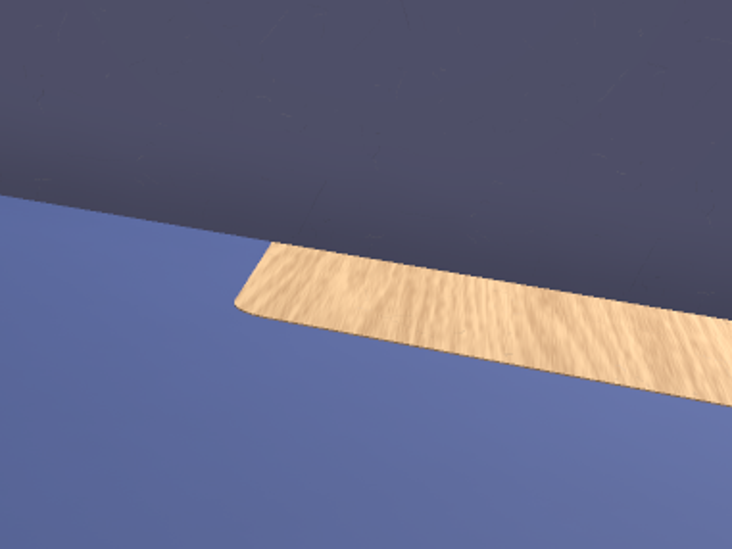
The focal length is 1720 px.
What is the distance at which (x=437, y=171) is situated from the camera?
24.80 inches

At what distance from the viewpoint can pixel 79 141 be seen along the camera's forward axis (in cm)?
62.8

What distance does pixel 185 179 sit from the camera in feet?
2.071

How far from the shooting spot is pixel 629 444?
477 mm

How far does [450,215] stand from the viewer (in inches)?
24.95

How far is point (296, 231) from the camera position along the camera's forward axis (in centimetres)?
63.6
